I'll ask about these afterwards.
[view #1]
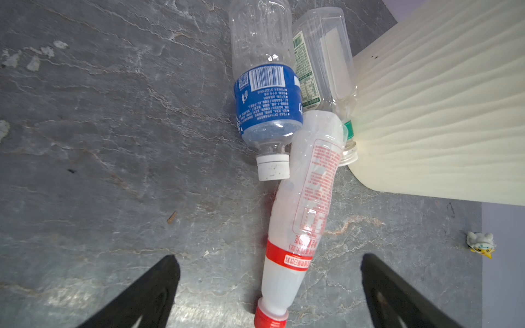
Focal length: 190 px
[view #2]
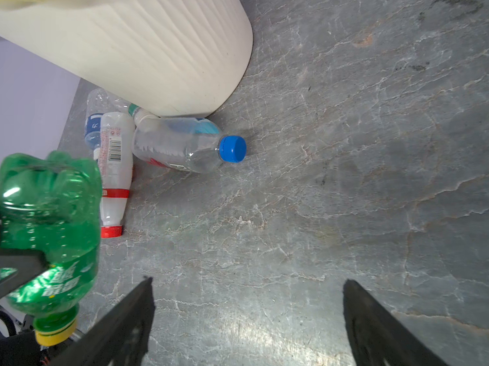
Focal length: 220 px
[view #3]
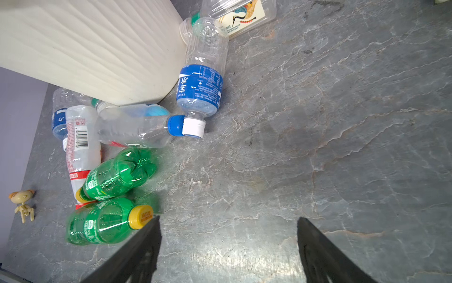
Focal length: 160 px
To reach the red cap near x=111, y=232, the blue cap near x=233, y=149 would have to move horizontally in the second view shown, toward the left.
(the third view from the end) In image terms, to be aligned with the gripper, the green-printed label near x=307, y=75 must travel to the left.
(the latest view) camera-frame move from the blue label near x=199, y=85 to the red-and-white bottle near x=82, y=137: 26.1 cm to the left, 6.4 cm down and 11.4 cm forward
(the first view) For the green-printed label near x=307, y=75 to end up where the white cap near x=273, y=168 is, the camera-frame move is 4.0 cm to the left, 9.5 cm down and 4.4 cm back.
